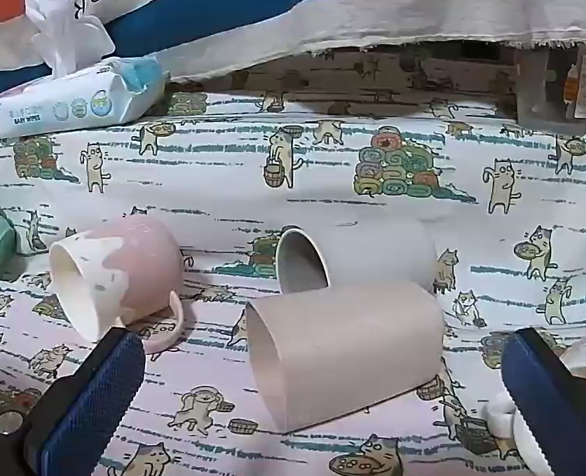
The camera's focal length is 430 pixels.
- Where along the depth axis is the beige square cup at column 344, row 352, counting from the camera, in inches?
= 8.5
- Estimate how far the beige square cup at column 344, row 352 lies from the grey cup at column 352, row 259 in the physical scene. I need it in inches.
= 4.5
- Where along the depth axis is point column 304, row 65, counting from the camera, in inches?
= 19.6
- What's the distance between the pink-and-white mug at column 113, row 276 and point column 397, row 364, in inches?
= 7.9
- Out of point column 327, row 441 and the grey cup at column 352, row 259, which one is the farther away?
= grey cup at column 352, row 259
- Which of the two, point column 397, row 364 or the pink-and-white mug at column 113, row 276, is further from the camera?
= pink-and-white mug at column 113, row 276
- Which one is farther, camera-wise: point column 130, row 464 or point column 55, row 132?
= point column 55, row 132
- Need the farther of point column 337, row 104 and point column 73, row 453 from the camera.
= point column 337, row 104
